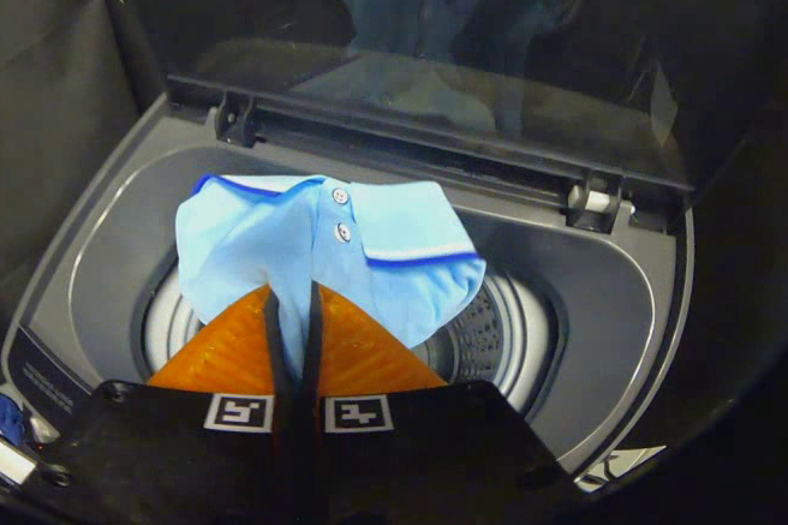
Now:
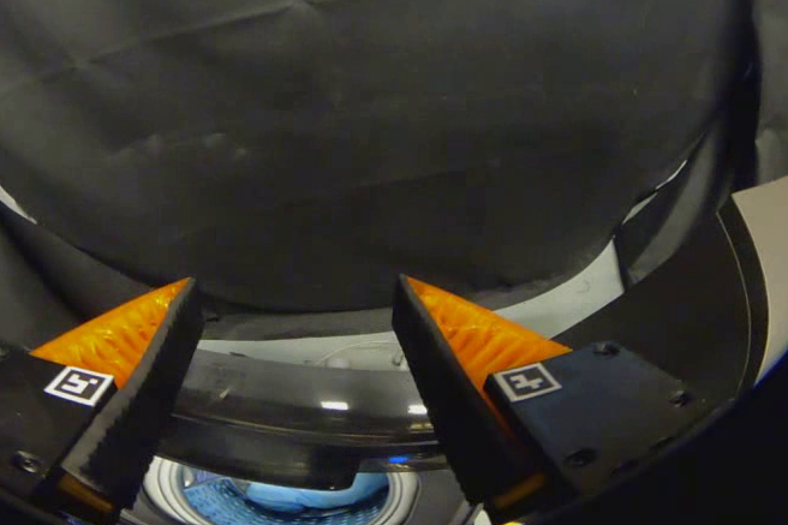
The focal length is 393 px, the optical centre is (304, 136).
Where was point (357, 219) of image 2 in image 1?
hidden
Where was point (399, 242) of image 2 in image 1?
hidden
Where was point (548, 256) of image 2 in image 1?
hidden
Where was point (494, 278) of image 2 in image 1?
hidden
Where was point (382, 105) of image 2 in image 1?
out of view
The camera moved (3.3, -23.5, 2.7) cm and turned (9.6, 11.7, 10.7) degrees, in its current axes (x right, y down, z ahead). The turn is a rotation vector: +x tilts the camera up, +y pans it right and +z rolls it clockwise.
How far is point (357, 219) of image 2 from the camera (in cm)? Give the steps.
Same point in image 1: hidden, so can't triangulate
Depth ≈ 75.5 cm
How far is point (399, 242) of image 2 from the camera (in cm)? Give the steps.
Same point in image 1: hidden, so can't triangulate
Depth ≈ 80.3 cm
